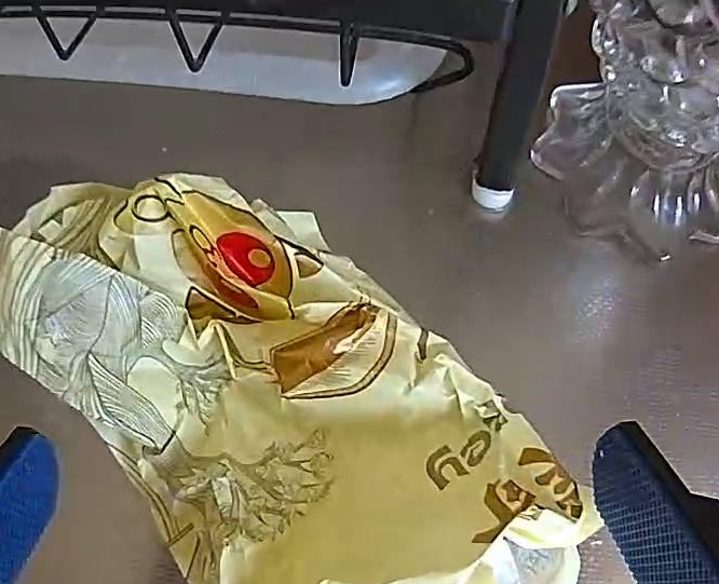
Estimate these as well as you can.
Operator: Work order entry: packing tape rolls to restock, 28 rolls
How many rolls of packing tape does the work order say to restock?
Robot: 28 rolls
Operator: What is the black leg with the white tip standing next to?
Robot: It stands next to a clear, ornate object that looks like glass.
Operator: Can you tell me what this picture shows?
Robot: A crumpled, pale yellow printed wrapper lies on a grey-brown surface between two blue gripper fingers, with a clear ornate glass-like object and a black rack-like frame behind it.
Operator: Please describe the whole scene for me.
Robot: A wrinkled yellow wrapper with brown, red and grey line-art printing is spread over a smooth grey-brown surface. Behind it are a black wire frame with a whitish object at the top left, a black leg with a white end, and a clear sculpted piece at the top right. The blue tips of a gripper show at the left and right edges.
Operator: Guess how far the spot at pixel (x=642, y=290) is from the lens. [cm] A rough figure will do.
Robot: ~17 cm
